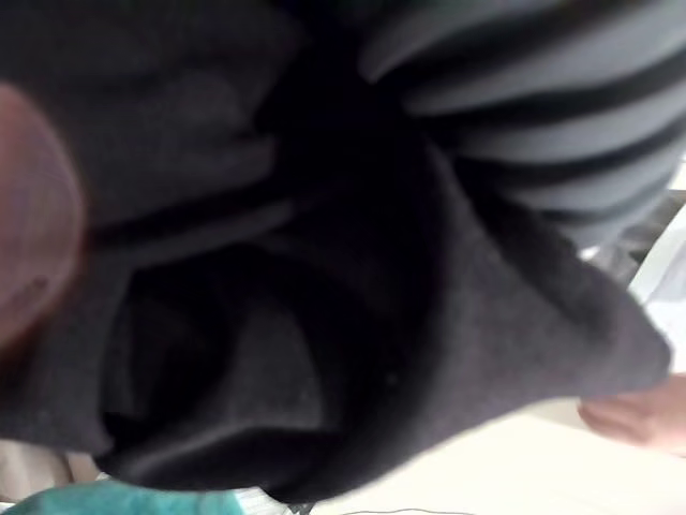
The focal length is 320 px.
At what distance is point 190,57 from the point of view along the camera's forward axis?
61mm

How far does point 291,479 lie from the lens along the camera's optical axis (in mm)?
60

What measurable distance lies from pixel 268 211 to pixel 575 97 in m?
0.053

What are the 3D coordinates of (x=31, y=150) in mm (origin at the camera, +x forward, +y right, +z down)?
(60, -60, -22)

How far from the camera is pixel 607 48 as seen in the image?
42 millimetres

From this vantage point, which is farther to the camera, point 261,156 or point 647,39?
point 261,156

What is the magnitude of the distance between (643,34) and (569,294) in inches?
1.45

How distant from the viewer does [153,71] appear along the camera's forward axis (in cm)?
6.1

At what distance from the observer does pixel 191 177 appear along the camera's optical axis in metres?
0.062

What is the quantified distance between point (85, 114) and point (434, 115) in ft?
0.212

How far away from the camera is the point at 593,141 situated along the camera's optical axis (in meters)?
0.050

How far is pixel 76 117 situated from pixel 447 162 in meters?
0.069

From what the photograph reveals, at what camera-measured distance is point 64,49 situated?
5.9 cm

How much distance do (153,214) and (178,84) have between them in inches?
0.98

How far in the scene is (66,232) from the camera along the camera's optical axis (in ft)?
0.196

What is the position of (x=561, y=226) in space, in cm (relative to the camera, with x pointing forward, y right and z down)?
(6.3, 4.0, -0.8)

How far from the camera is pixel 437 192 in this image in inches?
2.05

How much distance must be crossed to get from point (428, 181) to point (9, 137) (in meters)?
0.077

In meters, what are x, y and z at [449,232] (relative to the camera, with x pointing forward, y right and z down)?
(0.051, 0.015, -0.005)

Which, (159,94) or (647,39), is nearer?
(647,39)
